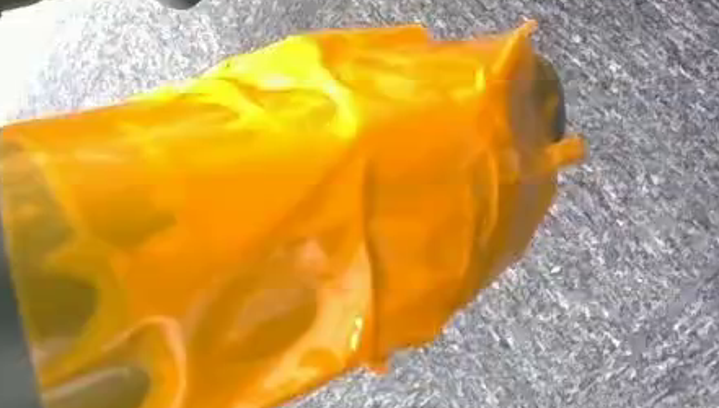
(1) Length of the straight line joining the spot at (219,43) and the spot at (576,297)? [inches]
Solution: Approximately 24.7 inches.
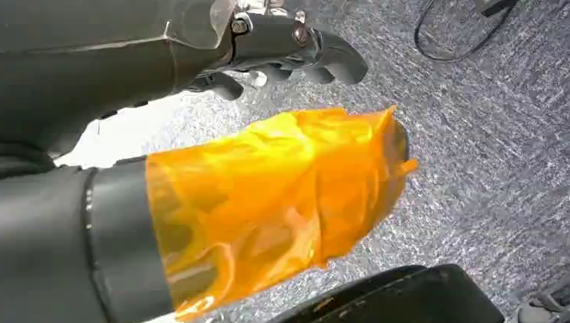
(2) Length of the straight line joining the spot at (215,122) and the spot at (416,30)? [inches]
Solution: Approximately 29.5 inches.
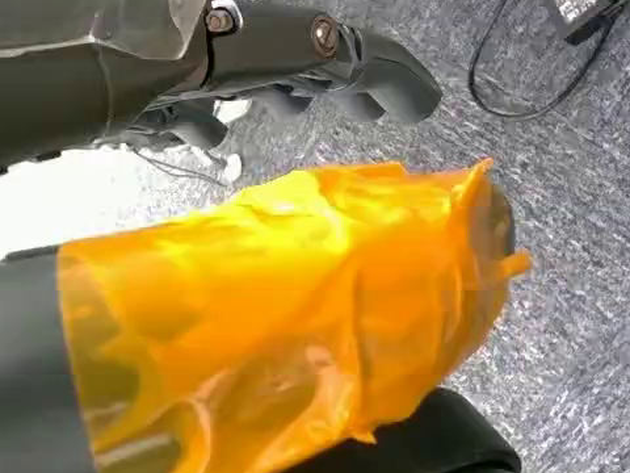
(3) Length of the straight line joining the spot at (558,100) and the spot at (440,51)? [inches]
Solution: Approximately 6.7 inches.
